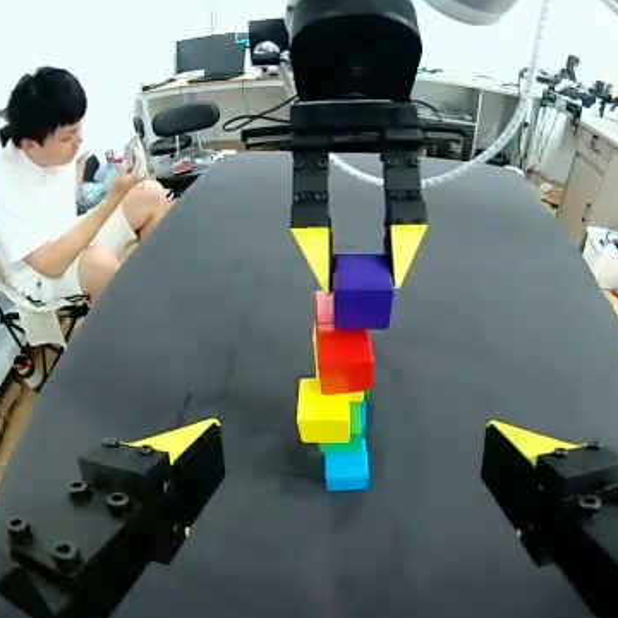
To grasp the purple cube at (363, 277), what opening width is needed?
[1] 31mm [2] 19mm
[1] 31mm
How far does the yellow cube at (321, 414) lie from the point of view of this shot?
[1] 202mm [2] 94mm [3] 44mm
[1] 202mm
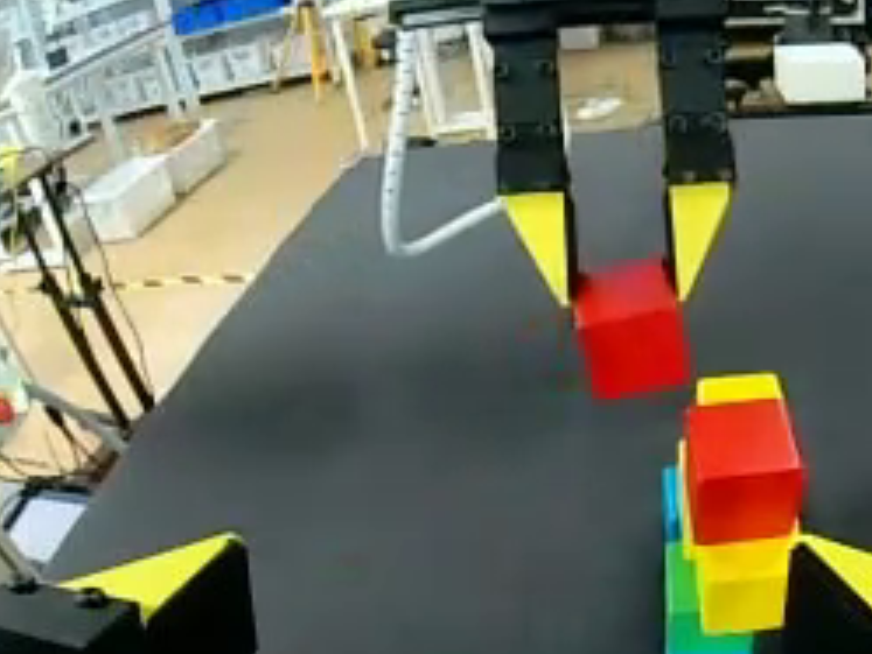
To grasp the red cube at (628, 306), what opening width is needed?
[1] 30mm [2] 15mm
[1] 30mm
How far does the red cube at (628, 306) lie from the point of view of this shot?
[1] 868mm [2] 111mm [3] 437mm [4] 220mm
[4] 220mm
